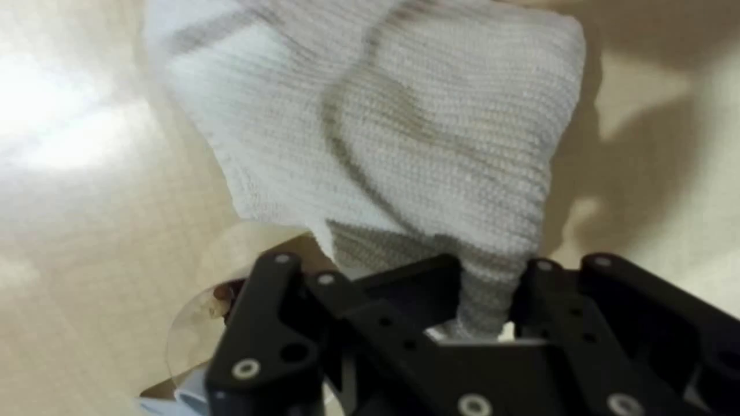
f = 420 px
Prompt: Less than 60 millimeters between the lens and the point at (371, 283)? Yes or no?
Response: no

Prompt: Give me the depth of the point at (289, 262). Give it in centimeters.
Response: 12.4

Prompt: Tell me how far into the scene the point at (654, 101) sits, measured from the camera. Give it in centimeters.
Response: 25.9

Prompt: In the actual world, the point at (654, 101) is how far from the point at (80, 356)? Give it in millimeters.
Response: 396

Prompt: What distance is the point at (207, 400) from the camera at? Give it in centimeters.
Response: 7.9

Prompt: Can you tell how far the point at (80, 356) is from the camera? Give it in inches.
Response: 10.8

